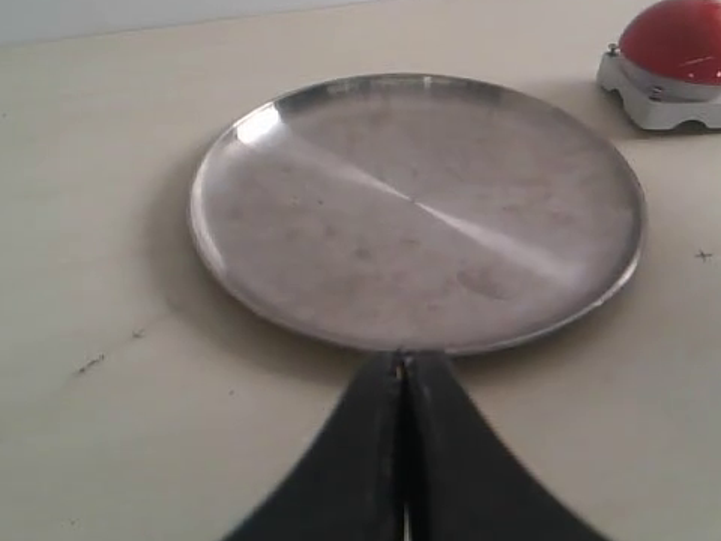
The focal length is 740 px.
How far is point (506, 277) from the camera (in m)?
0.390
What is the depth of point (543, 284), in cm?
38.5
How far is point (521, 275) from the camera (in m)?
0.391
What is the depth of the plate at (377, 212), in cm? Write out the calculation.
True size ≈ 25.4 cm
Edge pixels: (191, 205), (644, 221)
Size in pixels = √((644 - 191)² + (221 - 205)²) = 453 px
Distance from the camera = focal length × true size / size in pixels = 740 × 25.4 / 453 = 41.5 cm
